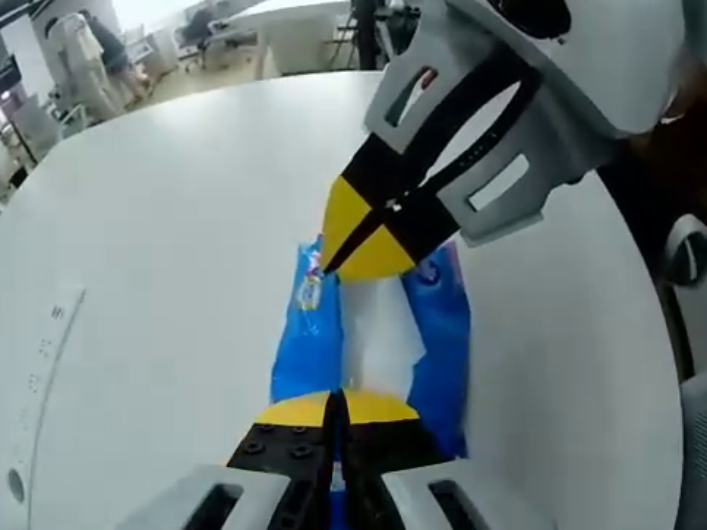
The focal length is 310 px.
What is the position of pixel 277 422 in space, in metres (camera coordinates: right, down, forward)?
(-0.022, 0.047, 0.083)

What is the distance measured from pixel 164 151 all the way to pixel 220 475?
0.44m

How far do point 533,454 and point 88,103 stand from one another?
3.40 m

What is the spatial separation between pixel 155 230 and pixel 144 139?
256mm

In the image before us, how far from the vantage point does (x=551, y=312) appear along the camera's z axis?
0.20m

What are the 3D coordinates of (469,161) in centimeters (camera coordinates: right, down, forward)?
(4.0, -3.4, 9.6)

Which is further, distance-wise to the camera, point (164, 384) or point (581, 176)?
point (164, 384)

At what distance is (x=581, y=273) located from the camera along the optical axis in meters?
0.21

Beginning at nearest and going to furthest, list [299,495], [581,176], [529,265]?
[299,495] → [581,176] → [529,265]

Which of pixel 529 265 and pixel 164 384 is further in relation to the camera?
pixel 529 265

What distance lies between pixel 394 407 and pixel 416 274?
80 mm

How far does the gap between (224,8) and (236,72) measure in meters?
1.35

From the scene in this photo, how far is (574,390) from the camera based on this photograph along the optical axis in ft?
0.53

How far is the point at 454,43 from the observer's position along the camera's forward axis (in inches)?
3.16

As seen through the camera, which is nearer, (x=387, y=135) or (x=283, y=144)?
(x=387, y=135)

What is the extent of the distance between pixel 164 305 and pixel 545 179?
0.851 ft

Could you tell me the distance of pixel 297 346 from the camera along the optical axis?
5.74 inches

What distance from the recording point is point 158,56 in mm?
2732

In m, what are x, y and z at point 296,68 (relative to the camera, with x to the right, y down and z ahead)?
(-0.447, -1.638, 2.179)

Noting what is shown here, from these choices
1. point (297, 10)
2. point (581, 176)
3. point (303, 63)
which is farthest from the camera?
point (303, 63)

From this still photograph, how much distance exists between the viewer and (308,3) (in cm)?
131.5

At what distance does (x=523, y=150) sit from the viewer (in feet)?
0.28

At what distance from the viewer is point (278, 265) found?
0.767ft
